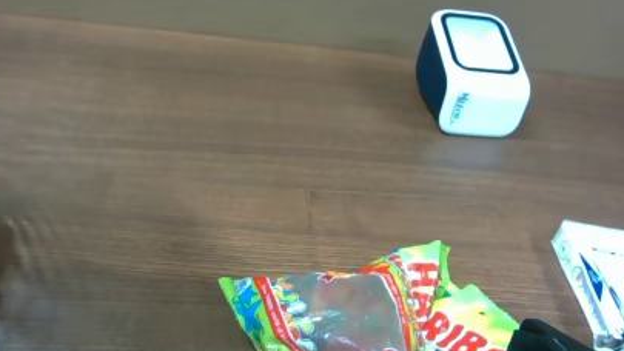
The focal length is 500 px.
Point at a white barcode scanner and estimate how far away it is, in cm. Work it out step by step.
Position in the image: (475, 86)
Edges: (416, 69), (527, 77)
Size in the image = sqrt((527 - 416)**2 + (77 - 69)**2) = 111 px
True size ~ 11.1 cm
Depth = focal length * true size / size in the image = 500 * 11.1 / 111 = 50.0 cm
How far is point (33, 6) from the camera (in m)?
0.600
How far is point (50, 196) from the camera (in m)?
0.379
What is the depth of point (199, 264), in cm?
34.7
